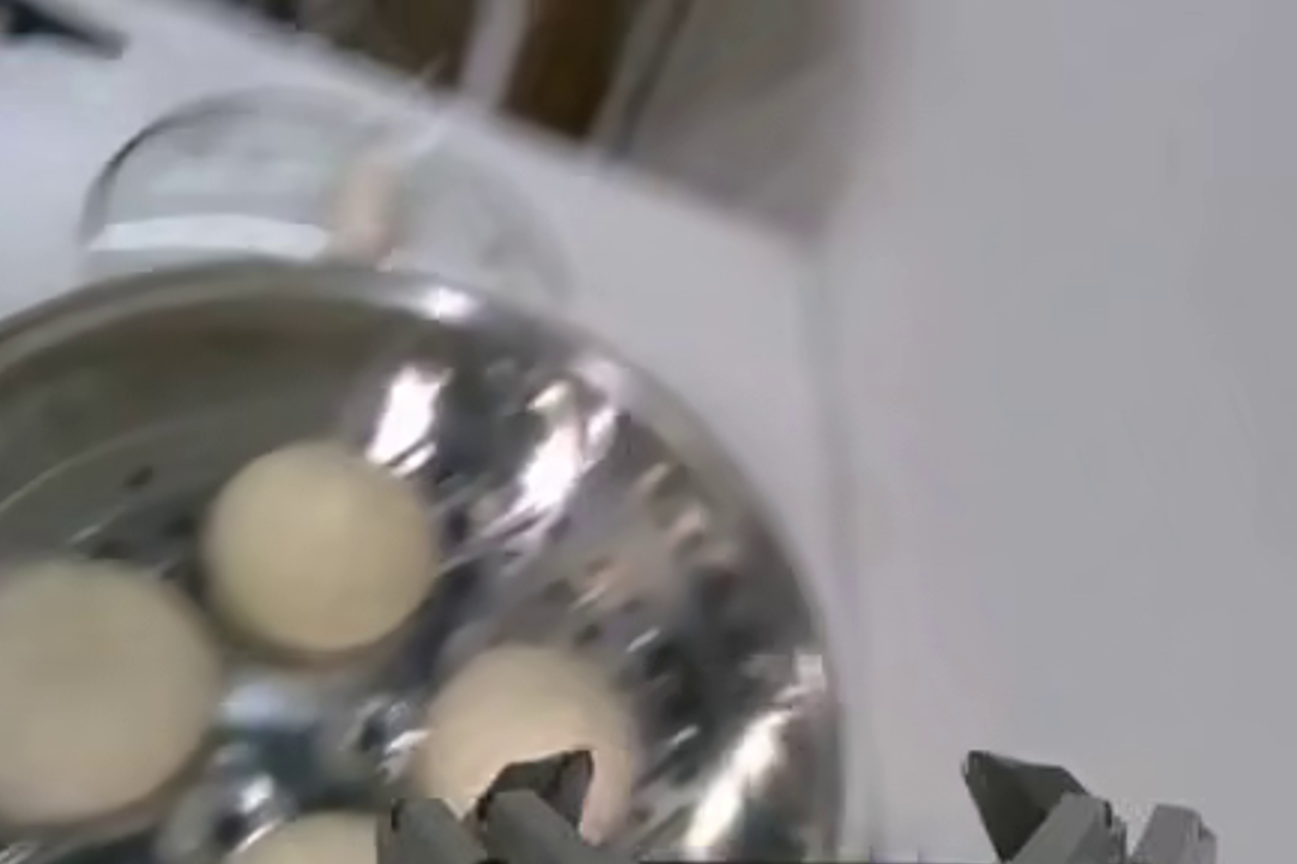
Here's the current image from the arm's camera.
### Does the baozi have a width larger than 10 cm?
nope

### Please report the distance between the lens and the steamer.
Around 38.2 cm.

